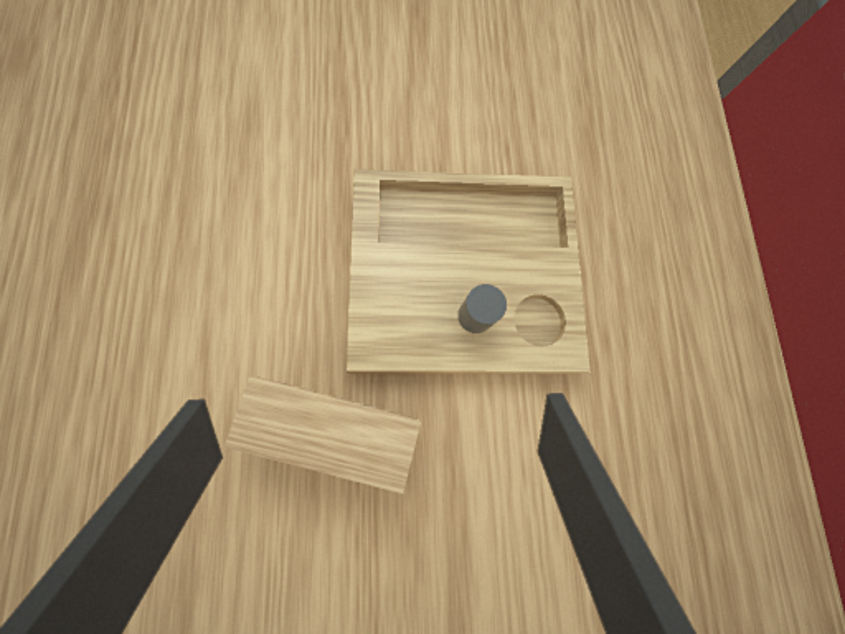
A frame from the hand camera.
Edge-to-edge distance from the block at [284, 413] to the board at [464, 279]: 1.8 cm
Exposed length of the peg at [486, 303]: 3.4 cm
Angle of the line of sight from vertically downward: 13 deg
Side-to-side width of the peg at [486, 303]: 2.5 cm
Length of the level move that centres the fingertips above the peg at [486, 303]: 8.8 cm
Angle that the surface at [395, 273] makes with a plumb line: 90 deg
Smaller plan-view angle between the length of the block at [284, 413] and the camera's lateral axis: 14 deg
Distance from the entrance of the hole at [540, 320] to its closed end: 0.9 cm
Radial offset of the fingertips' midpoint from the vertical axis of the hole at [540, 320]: 12.3 cm
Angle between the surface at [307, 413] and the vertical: 90 deg
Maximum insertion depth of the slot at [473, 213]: 1.4 cm
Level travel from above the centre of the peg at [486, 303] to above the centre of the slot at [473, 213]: 7.8 cm
